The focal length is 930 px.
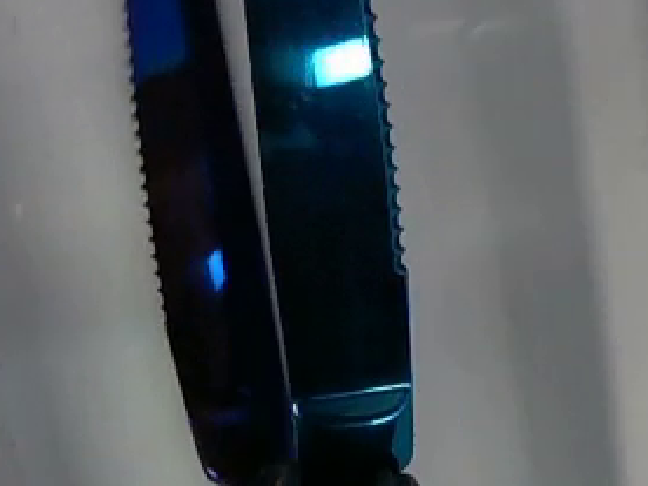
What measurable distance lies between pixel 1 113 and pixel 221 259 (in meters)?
0.044

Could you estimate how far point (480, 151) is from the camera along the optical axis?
0.181 meters

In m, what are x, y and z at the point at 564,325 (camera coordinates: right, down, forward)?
(0.049, 0.017, 0.188)

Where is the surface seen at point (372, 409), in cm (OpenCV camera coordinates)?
(0.8, 2.6, 14.3)

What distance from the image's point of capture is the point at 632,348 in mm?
194

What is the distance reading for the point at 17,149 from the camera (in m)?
0.159

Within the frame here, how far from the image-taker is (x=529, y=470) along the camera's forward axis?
7.43 inches

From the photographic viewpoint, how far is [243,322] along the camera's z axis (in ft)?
0.510

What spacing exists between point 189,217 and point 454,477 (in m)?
0.077

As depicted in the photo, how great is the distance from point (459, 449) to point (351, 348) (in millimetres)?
54

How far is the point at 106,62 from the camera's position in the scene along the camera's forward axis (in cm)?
16.2

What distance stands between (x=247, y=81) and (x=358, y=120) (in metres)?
0.023

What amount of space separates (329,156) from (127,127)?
0.042m

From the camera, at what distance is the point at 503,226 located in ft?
0.601

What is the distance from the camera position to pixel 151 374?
0.168m

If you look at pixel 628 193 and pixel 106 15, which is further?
pixel 628 193

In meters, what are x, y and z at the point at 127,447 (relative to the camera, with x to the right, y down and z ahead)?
(-0.036, 0.037, 0.167)

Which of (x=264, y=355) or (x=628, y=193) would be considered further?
(x=628, y=193)

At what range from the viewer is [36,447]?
16.3 cm

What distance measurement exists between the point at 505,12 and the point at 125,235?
3.23 inches
